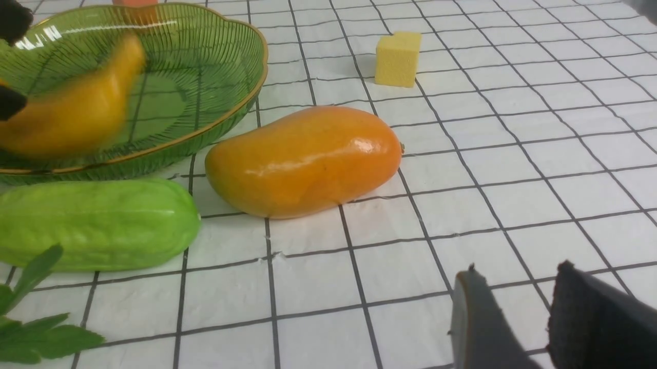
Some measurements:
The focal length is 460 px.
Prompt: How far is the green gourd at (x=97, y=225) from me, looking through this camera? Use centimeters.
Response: Measured from the camera, the green gourd at (x=97, y=225) is 23.7 cm away.

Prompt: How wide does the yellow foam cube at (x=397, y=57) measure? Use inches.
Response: To grasp the yellow foam cube at (x=397, y=57), the gripper must open about 1.5 in.

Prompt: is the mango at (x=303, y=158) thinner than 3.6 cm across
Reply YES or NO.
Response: NO

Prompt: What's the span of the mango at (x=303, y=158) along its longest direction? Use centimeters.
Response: The longest measurement of the mango at (x=303, y=158) is around 11.4 cm.

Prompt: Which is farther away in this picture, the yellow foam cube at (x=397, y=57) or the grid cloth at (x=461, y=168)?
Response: From the camera's viewpoint, the farther of the yellow foam cube at (x=397, y=57) and the grid cloth at (x=461, y=168) is the yellow foam cube.

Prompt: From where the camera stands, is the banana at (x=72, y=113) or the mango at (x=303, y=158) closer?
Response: Comparing the banana at (x=72, y=113) and the mango at (x=303, y=158), the smaller distance from the camera belongs to the mango.

